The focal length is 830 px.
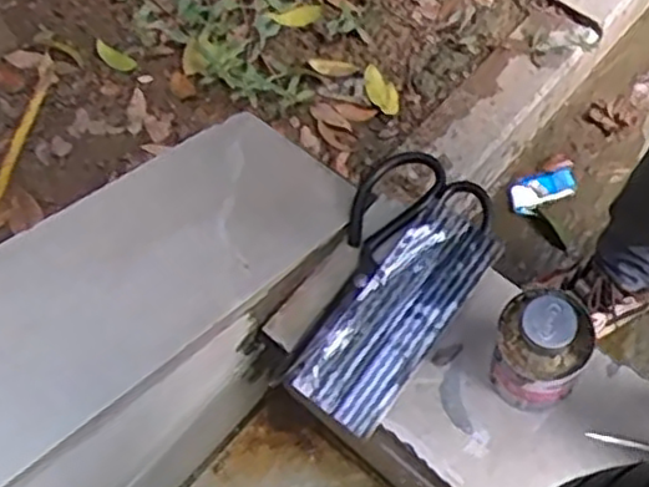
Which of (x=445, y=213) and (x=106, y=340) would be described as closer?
(x=106, y=340)

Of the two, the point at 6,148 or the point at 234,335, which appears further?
the point at 6,148

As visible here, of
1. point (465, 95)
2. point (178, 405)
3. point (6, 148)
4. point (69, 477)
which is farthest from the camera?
point (465, 95)

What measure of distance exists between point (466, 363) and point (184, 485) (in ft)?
0.863

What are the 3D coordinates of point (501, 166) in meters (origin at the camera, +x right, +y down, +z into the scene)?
(0.234, -0.102, 1.080)

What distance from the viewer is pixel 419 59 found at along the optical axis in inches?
42.97

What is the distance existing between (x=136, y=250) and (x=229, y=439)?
19.8 centimetres

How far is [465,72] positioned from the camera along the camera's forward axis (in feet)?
3.530

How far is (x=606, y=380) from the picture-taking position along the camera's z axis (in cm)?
60.5

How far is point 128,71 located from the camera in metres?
1.041

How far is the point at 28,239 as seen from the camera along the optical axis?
0.597 meters

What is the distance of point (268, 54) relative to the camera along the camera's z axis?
3.504 ft

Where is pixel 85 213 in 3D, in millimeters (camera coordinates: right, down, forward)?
(-174, -22, 628)

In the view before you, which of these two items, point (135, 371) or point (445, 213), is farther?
point (445, 213)

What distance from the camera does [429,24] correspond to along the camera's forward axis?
112.1 centimetres

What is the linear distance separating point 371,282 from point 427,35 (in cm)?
57.5

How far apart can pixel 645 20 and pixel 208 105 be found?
675mm

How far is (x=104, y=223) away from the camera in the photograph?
62.9 centimetres

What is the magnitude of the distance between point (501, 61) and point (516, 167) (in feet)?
0.469

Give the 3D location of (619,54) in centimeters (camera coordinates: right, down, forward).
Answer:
(43.3, -27.8, 117.9)

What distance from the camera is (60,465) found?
0.530 metres

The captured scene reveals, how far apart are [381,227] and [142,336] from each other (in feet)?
0.672

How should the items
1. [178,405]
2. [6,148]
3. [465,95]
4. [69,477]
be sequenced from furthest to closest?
[465,95] → [6,148] → [178,405] → [69,477]
